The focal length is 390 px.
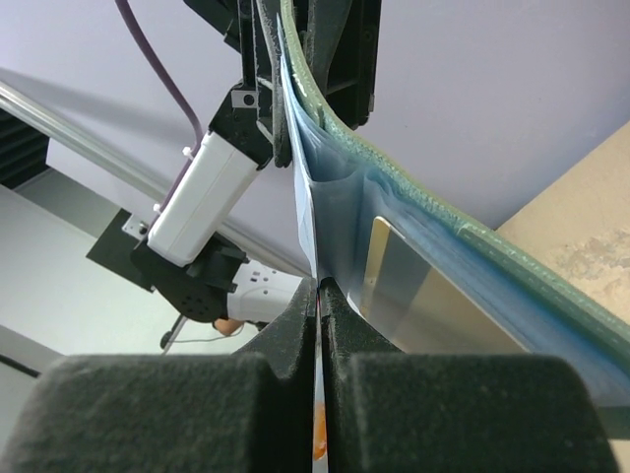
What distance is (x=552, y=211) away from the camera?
55.4 cm

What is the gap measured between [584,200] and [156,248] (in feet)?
1.780

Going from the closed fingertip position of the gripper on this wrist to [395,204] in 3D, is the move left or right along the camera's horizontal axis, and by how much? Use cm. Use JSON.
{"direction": "right", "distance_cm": 2.2}

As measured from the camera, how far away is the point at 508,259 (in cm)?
8.8

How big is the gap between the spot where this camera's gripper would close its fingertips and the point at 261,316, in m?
0.330

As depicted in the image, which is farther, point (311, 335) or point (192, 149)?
point (192, 149)

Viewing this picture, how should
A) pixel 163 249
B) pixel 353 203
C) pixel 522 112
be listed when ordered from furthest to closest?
pixel 522 112, pixel 163 249, pixel 353 203

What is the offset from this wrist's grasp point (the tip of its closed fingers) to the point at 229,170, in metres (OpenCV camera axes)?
(-0.085, -0.083, 0.215)

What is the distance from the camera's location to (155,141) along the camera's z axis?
712mm

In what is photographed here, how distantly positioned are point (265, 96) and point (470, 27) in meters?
0.446

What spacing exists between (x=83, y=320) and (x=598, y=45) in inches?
116.37

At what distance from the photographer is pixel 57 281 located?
2.633 m

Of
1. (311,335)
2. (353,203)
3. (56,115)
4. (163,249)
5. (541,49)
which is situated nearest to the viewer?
(311,335)

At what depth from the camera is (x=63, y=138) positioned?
71.7 cm

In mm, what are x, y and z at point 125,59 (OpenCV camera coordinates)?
(-321, -298, 624)

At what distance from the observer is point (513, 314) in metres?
0.092

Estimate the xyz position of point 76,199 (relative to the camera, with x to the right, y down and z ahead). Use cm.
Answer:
(-197.4, -34.0, 307.7)

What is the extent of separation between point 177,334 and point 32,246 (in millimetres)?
2154

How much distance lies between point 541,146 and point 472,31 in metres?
0.208

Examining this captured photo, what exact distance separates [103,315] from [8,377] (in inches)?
24.09

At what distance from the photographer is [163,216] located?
0.402 meters

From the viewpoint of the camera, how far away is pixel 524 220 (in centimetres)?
60.1

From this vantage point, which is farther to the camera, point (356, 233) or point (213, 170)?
point (213, 170)

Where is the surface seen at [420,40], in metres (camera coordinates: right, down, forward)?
(0.139, -0.280, 0.535)

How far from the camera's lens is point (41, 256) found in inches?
105.54

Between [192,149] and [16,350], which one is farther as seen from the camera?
[16,350]

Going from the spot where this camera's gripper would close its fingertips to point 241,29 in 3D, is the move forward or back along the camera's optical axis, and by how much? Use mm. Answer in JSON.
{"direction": "forward", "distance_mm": 52}
